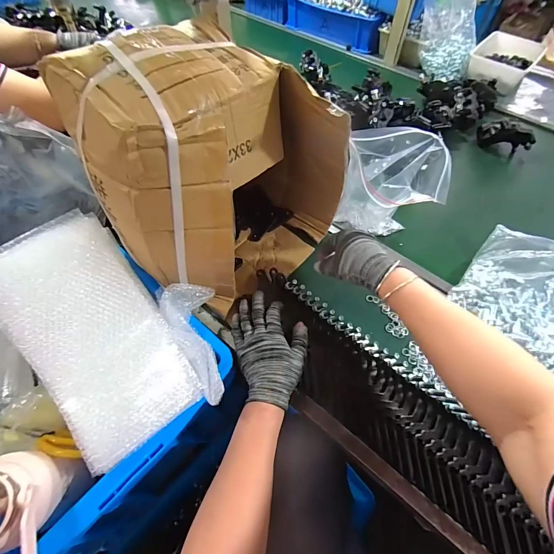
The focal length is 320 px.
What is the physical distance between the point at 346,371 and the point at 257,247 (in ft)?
0.894

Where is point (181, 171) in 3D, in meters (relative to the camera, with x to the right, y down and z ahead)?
(-0.108, -0.119, 0.358)

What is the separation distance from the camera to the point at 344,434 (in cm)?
43.3

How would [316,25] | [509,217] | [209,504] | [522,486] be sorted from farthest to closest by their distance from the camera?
[316,25] > [509,217] > [209,504] > [522,486]

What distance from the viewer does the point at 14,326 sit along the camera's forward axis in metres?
0.394

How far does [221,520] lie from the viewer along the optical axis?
0.333 metres

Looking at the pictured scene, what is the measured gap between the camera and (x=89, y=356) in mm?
411

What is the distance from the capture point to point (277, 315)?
0.471 meters

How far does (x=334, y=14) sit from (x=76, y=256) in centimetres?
110.7

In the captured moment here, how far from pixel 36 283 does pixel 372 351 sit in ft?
1.514

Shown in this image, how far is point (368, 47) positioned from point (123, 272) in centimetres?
105.6

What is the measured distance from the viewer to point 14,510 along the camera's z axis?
33.9 centimetres

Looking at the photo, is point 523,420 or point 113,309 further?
point 113,309

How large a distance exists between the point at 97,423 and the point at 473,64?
121.6cm

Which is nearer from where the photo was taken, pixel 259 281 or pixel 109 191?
pixel 109 191

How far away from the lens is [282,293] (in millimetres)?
531

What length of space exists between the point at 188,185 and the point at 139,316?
19.2 cm

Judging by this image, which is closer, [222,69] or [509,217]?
[222,69]

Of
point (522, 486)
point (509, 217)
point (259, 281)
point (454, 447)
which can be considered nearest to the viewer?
point (522, 486)

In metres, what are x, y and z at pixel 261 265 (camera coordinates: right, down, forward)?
(-0.028, -0.020, 0.574)

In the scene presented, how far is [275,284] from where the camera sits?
53.8cm

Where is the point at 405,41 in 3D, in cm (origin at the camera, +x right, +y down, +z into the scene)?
(38.0, -69.5, 93.4)

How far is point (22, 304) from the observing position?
394 millimetres
